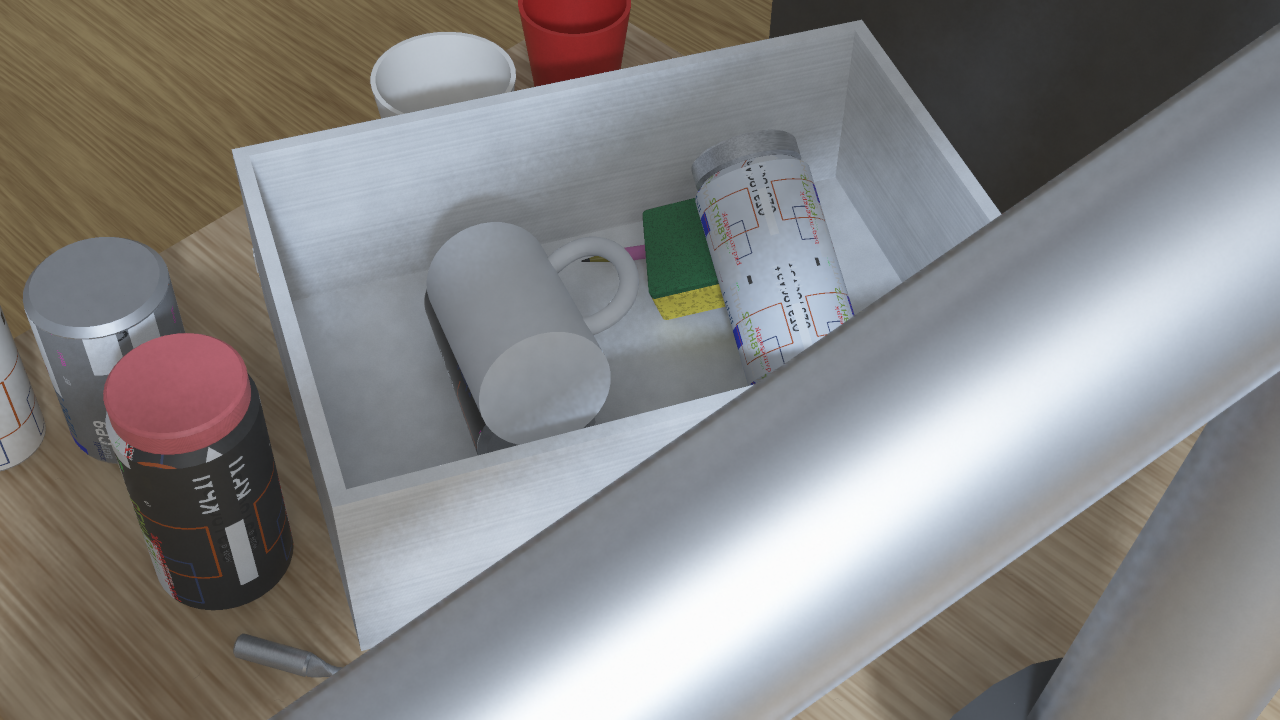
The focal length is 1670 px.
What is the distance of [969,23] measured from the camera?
127.6 cm

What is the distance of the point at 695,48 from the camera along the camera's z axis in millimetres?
2430

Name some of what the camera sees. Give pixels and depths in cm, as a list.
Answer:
- mug (526, 327): 78.7 cm
- jar (769, 248): 89.6 cm

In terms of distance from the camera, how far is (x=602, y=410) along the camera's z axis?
951 millimetres

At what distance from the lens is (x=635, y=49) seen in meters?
1.18

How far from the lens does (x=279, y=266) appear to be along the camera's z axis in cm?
86.0

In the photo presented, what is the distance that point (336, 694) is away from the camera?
1.172 feet

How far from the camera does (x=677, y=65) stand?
0.98 metres

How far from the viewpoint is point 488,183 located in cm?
99.0

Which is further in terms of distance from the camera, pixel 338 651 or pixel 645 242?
pixel 645 242

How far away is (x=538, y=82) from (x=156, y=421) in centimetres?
42.5

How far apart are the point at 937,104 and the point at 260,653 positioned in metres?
0.76

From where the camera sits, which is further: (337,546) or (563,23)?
(563,23)

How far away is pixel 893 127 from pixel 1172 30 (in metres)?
0.29

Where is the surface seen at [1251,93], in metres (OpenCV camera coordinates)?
(0.136, -0.059, 0.370)

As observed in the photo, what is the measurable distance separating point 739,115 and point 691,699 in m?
0.71

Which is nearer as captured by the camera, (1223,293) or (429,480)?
(1223,293)

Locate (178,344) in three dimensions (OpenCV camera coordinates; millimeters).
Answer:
(-219, -7, 792)
